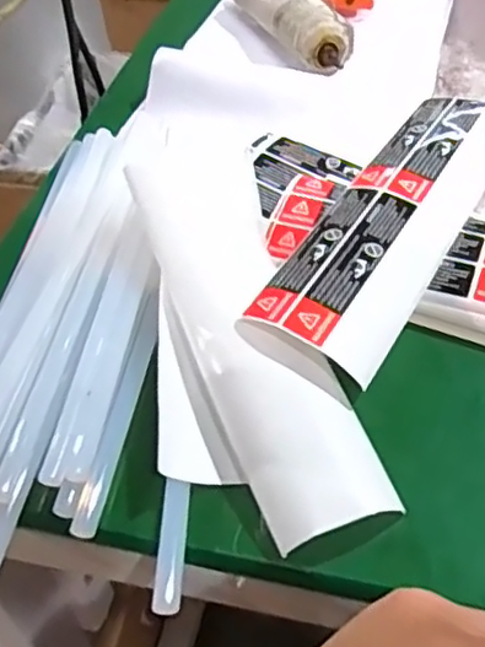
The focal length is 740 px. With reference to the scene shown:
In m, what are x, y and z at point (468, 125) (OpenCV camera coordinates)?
(0.144, -0.126, 0.459)

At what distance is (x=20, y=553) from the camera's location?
350 millimetres

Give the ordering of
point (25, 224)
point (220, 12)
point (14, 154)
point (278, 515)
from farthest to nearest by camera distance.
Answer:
1. point (14, 154)
2. point (220, 12)
3. point (25, 224)
4. point (278, 515)

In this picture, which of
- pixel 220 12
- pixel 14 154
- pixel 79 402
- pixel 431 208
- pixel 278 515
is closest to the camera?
pixel 278 515

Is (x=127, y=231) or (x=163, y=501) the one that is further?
(x=127, y=231)

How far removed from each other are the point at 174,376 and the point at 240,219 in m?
0.118

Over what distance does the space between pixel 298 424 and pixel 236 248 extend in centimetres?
11.9

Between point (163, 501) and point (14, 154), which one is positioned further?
point (14, 154)

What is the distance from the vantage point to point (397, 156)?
446mm

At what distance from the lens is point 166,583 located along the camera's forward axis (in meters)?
0.320

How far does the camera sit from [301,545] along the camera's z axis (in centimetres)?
31.7

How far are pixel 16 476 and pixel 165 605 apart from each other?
0.092m

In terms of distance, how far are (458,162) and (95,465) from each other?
27.4 centimetres

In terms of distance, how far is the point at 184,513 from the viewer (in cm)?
33.9

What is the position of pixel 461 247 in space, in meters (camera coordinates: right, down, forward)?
(0.123, -0.043, 0.412)

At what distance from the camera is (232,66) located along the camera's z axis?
581 millimetres

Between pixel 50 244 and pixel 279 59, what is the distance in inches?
11.15

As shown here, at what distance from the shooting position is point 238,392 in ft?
1.181

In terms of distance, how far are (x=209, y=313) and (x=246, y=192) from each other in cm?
11.0

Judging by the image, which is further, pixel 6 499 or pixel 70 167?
pixel 70 167

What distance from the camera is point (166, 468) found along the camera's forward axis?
1.113 ft

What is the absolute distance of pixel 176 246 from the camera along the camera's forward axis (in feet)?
1.353

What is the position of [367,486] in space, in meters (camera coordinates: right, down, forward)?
(0.056, 0.072, 0.331)
